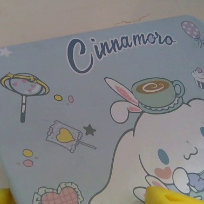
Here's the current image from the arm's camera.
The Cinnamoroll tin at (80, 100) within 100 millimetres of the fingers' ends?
Yes.
